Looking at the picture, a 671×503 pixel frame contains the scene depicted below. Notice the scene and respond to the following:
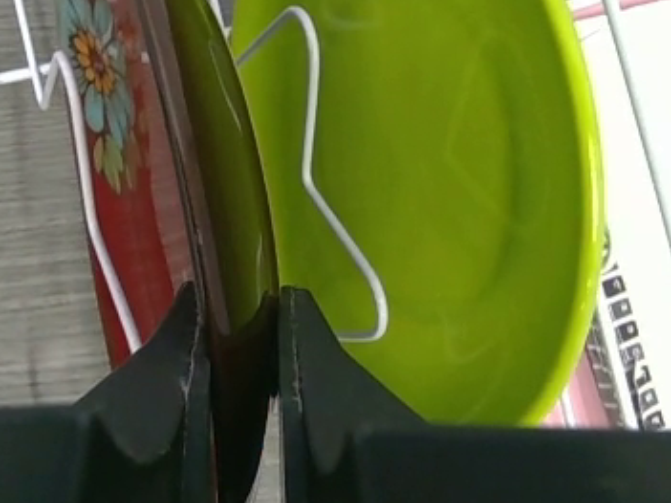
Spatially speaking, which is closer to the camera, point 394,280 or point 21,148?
point 394,280

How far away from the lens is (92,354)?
242 mm

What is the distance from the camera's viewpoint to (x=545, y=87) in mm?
138

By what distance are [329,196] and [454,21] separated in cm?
5.8

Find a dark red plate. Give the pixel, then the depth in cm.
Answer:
(102, 138), 16.6 cm

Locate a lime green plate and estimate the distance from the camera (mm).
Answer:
[455, 119], 164 mm

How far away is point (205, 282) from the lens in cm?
10.8

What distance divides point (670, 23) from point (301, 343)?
0.714 ft

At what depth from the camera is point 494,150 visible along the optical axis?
0.16 m

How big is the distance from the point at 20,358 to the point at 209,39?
0.16 meters

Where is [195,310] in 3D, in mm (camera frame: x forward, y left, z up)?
(121, 23, -10)

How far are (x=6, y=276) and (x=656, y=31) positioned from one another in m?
0.23

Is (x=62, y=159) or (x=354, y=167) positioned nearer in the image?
(x=354, y=167)

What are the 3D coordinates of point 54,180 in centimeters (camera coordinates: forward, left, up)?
(24.0, 9.3, 2.3)

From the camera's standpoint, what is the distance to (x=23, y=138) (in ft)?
0.78

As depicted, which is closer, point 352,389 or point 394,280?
point 352,389

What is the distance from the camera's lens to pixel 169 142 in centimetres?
10.7

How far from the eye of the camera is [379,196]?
0.607ft

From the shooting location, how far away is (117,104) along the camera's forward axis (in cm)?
15.1
